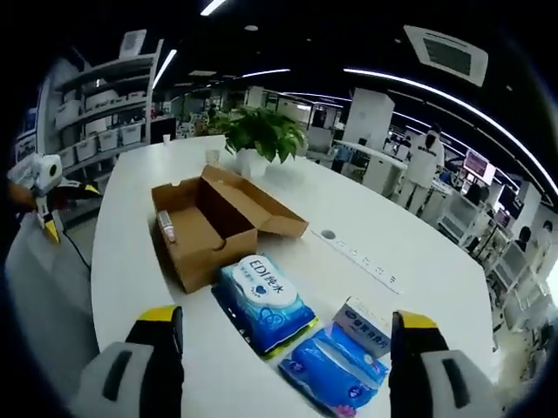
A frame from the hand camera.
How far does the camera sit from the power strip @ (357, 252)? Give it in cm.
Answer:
Estimated at 45.9 centimetres.
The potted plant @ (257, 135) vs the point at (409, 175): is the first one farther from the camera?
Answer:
No
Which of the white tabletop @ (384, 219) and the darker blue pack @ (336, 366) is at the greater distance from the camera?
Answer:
The white tabletop, I'd say.
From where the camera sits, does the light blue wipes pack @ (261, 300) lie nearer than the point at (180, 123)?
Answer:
Yes
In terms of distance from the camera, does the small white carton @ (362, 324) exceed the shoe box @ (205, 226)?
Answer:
No
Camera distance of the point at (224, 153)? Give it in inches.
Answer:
40.7 inches, roughly.
